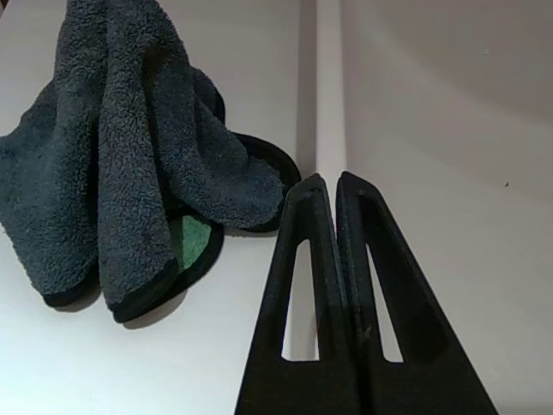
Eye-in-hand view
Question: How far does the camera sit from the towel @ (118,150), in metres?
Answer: ~0.236 m.

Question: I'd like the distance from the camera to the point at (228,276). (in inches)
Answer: ~11.5 in.

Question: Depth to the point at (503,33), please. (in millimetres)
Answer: ~421 mm.

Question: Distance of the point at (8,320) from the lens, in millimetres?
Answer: ~269 mm.

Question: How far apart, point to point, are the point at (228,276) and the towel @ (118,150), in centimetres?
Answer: ~9.2 cm.

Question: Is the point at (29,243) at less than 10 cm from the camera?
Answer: No.

